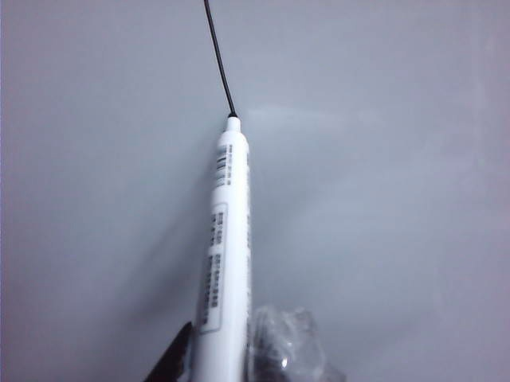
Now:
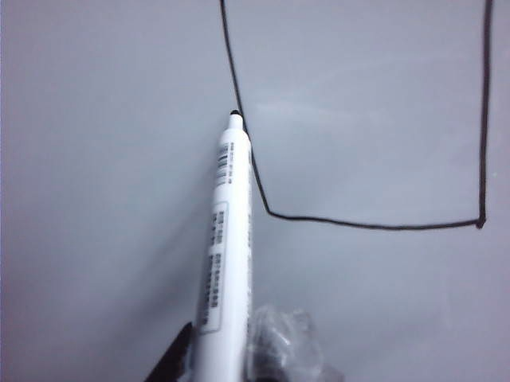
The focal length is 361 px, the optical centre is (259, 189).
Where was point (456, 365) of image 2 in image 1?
[440, 337]
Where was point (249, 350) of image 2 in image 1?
moved
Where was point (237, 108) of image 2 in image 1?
moved
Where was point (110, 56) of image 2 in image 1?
[58, 16]
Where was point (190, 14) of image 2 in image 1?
out of view
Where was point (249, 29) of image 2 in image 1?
out of view
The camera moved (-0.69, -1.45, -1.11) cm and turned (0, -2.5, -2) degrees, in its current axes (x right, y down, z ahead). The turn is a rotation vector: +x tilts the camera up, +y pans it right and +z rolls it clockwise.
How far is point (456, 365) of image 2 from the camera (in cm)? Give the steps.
Same point in image 1: (440, 337)
Lens distortion: small
Corrected for the turn = (440, 337) rotated by (0, 2.5, 2) degrees = (455, 347)
Shift in y = 347 - 365 = -18 px
Pixels from centre = 347 - 189 = 158 px
Depth = (focal length * move down - pixels from centre * move ahead) / shift = (361 * (-1.45) - 158 * (-1.11)) / (-18) = (-523.45 - (-175.38)) / (-18) = -348.07 / (-18) = 19.3 cm
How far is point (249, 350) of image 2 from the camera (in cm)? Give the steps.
Same point in image 1: it moved, so can't triangulate
Depth ≈ 8.5 cm
